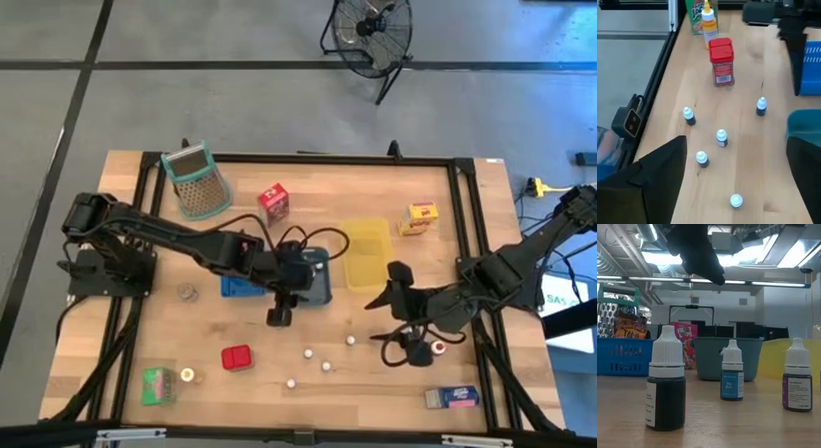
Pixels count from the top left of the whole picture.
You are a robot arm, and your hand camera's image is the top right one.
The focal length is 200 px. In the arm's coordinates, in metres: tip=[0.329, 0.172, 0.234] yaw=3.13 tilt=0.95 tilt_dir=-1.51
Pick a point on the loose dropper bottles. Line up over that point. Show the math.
Loose dropper bottles: pixel (721, 136)
Spot straight below the gripper: (742, 211)
Offset right in the image ≈ -0.030 m
Offset up in the image ≈ 0.111 m
Image right, in the arm's axes = (cos(yaw), sin(yaw)) = (cos(3.13), sin(3.13)) = (-1.000, 0.012)
Image up, in the arm's axes = (-sin(yaw), cos(yaw)) = (-0.012, -1.000)
Move = offset right × image right + offset up × image up = -0.030 × (-1.000, 0.012) + 0.111 × (-0.012, -1.000) = (0.029, -0.111) m
Target = tip + move = (0.329, 0.172) + (0.029, -0.111) = (0.358, 0.061) m
Length of the move = √(0.029² + (-0.111)²) = 0.115 m
Lined up before the move (within 0.02 m)? 0.115 ≥ 0.02, so no
